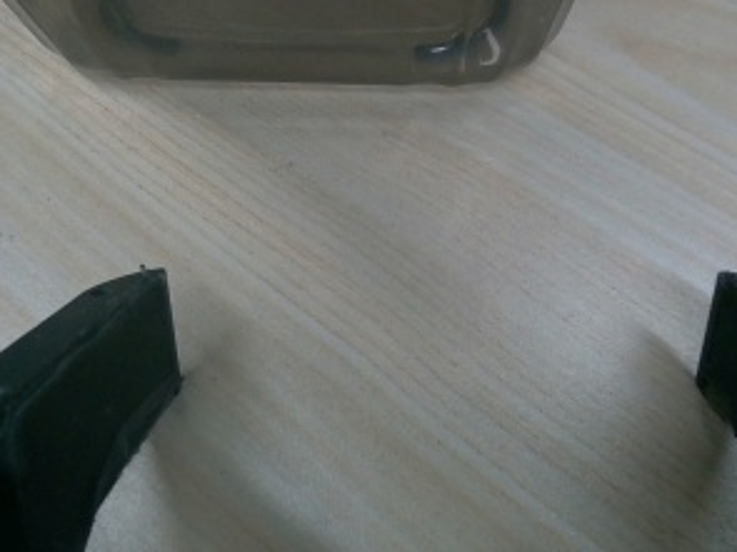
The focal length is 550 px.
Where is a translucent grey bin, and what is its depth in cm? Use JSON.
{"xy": [373, 18], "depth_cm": 14.0}
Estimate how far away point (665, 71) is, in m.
0.132
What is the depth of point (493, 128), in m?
0.124
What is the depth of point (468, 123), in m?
0.125
